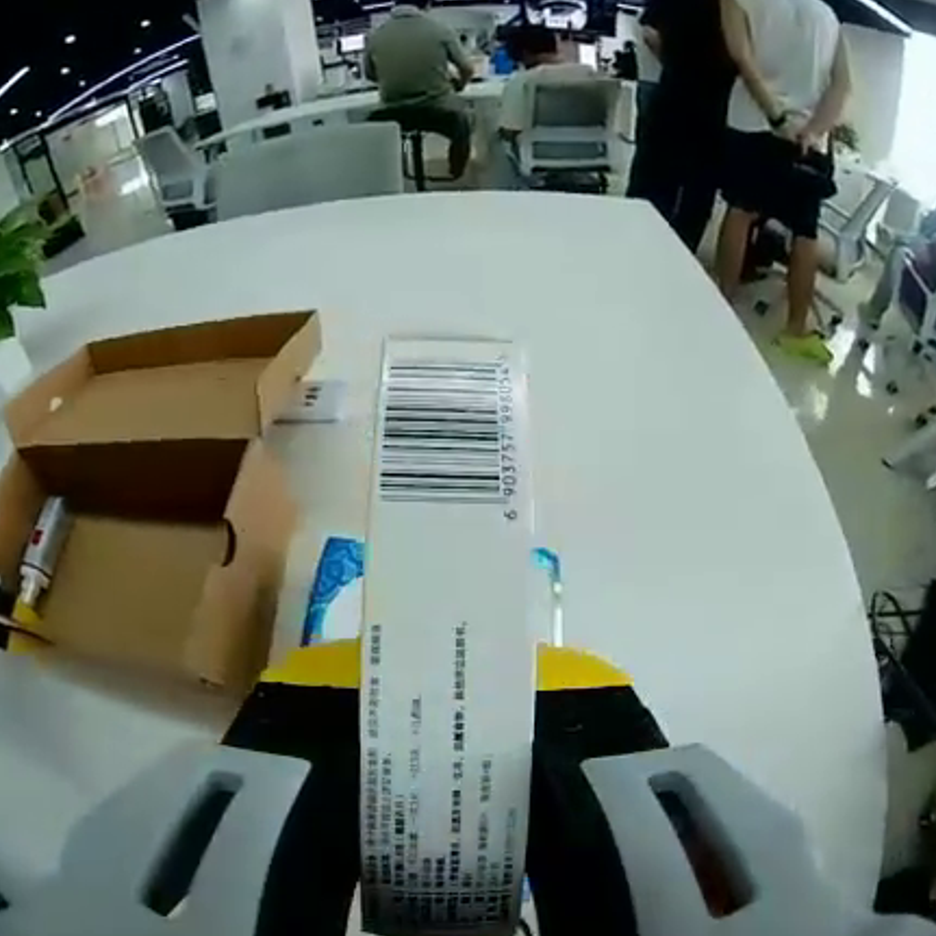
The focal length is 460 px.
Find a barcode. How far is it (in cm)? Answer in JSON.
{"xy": [446, 431], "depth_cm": 8.7}
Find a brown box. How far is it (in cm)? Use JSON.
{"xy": [142, 478], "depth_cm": 28.6}
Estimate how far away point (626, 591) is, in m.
0.23
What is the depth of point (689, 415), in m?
0.30
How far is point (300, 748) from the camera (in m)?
0.06
